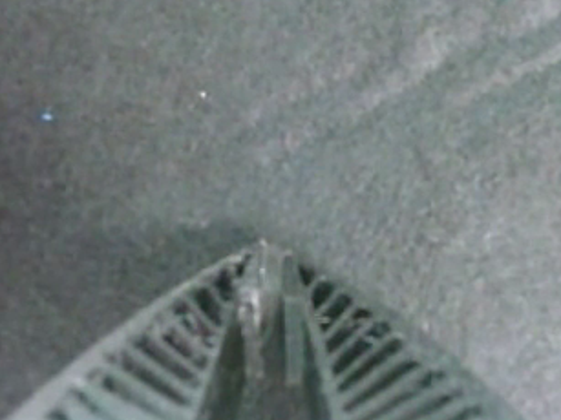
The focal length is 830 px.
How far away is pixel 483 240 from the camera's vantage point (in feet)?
0.442

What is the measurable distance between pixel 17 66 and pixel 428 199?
3.02 inches

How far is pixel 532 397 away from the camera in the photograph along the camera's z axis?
5.24 inches

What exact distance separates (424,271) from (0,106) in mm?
80

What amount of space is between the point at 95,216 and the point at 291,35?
4.6cm

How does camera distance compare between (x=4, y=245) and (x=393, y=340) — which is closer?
(x=393, y=340)

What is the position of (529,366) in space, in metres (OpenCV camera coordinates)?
(0.039, 0.025, 0.133)

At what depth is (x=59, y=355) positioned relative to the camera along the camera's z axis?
0.146 metres

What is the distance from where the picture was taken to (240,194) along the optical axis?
0.466 ft

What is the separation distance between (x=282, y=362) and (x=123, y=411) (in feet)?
0.116

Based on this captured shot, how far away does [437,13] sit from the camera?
137mm

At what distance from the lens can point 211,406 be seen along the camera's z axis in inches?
4.13

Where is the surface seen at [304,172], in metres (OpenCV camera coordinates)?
(0.004, -0.006, 0.140)

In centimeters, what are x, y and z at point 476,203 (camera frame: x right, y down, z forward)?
(3.2, -0.1, 13.5)

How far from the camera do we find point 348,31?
13.9 centimetres

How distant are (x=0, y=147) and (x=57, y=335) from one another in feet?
0.114

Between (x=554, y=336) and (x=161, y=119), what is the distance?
74 mm

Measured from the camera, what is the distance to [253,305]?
0.122 meters

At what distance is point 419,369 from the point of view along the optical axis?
103mm
